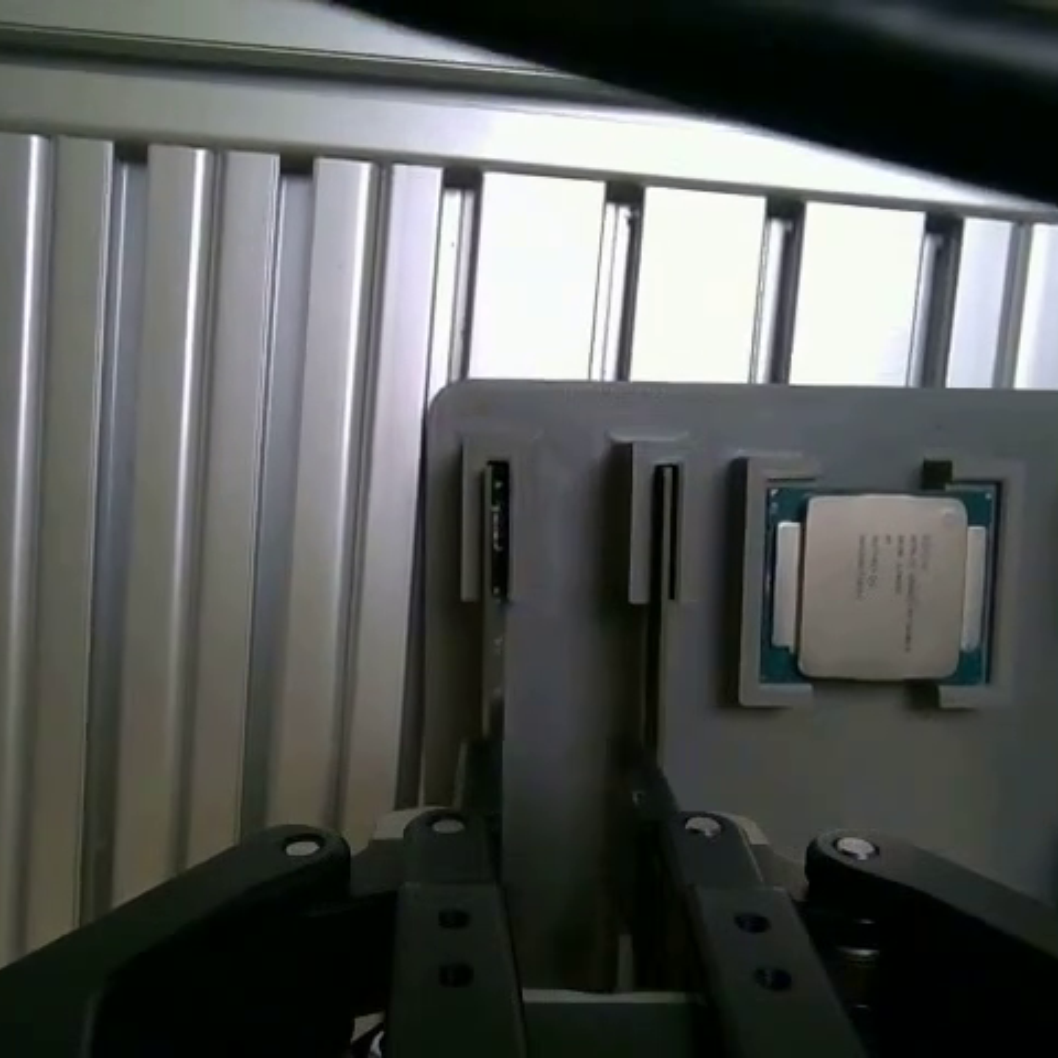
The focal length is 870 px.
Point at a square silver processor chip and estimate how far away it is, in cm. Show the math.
Location: (884, 556)
Edges: (879, 679), (887, 496)
Size in pixels = √((887 − 879)² + (679 − 496)²) = 183 px
Real size ≈ 4.2 cm
Depth = focal length × real size ÷ size in pixels = 870 × 4.2 ÷ 183 = 20.0 cm
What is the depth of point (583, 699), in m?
0.21
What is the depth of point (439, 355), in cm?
21.5
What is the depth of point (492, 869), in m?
0.10
